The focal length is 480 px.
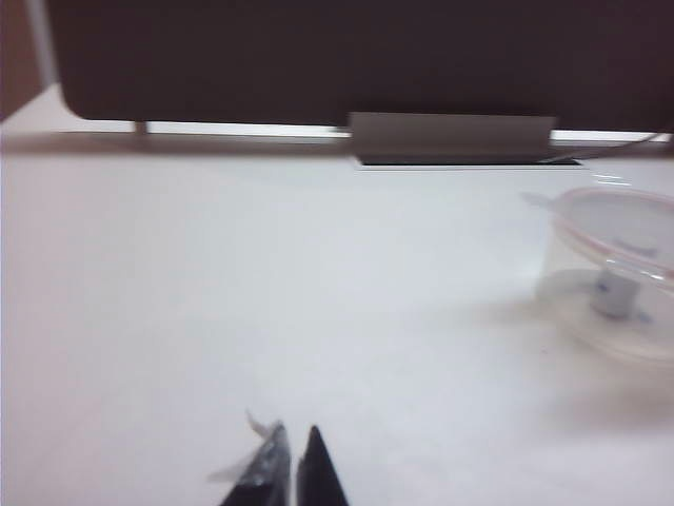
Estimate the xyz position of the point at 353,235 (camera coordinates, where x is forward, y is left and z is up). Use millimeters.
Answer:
(505, -8, 20)

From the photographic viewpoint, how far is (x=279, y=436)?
0.28 metres

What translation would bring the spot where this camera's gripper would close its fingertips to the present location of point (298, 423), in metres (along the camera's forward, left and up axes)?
(0.191, 0.019, -0.063)

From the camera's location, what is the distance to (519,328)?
0.39 metres

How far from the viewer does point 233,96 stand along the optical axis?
2.334ft

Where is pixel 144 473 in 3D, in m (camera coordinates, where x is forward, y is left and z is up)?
(0.250, 0.105, -0.114)

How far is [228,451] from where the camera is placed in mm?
266

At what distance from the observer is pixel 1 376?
0.30 meters

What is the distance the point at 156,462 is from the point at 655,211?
0.45 m

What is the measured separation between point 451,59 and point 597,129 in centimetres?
34.3

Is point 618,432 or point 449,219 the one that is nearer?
point 618,432

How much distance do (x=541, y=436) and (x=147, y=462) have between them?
22.7 cm

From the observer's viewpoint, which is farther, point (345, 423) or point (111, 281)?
point (111, 281)

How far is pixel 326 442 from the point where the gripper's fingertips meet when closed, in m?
0.20

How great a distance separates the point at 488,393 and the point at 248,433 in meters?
0.16

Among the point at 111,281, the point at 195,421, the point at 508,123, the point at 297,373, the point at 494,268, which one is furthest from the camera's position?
the point at 508,123

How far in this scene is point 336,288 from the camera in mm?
415

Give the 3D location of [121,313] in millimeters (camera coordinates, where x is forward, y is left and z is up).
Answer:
(362, 169, -45)

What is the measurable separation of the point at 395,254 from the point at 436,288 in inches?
2.54

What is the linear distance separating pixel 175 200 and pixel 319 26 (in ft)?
1.09

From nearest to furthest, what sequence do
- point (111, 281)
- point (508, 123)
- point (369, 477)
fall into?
point (369, 477) < point (111, 281) < point (508, 123)

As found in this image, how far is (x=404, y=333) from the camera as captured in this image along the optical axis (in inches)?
14.49

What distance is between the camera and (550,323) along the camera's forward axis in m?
0.40

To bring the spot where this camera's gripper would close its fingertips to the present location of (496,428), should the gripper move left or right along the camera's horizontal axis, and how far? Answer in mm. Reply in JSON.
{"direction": "right", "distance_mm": 102}

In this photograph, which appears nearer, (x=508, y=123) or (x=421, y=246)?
(x=421, y=246)

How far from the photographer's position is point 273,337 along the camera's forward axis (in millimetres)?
352

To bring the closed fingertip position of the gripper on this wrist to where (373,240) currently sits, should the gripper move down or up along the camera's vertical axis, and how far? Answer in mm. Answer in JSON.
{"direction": "up", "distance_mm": 52}
